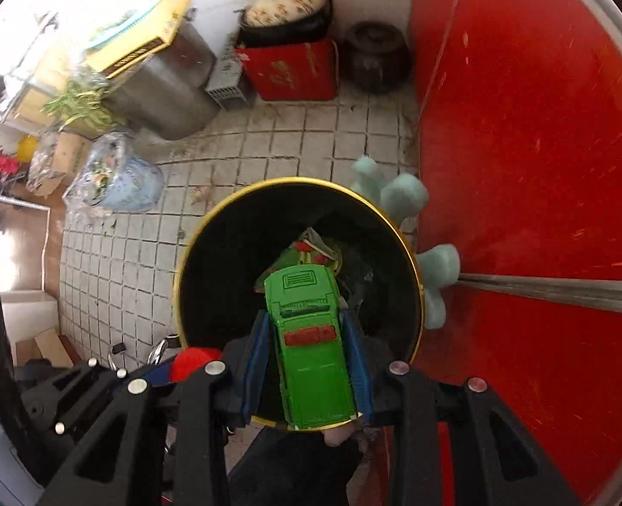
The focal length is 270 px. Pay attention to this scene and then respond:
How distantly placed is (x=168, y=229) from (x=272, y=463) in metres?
0.792

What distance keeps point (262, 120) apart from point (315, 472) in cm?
99.9

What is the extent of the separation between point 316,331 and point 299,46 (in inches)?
27.36

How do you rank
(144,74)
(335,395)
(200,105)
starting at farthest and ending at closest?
(200,105) → (144,74) → (335,395)

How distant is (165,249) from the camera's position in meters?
0.834

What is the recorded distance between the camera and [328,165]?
73.6 cm

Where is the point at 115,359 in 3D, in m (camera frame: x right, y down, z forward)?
(-0.873, 0.476, 0.867)

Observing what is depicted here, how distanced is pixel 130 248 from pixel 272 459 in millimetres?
909

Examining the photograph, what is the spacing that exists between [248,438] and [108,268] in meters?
0.894

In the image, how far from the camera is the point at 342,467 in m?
0.495

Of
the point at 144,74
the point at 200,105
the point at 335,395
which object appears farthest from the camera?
the point at 200,105

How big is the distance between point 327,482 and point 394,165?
32.92 inches

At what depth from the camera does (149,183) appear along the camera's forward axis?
76.3 cm

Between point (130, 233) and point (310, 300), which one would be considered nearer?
point (310, 300)

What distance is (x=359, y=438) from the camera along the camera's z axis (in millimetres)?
608

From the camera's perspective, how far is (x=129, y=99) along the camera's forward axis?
1.764 ft

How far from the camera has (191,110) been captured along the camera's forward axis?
0.730m

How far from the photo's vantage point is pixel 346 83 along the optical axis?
0.730 meters

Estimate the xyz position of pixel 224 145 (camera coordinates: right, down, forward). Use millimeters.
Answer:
(-295, -368, 813)

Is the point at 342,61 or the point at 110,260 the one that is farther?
the point at 110,260

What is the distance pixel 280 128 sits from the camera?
777 millimetres

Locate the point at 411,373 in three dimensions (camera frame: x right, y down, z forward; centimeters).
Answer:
(3.3, 3.9, 7.4)

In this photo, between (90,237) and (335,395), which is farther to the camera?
(90,237)
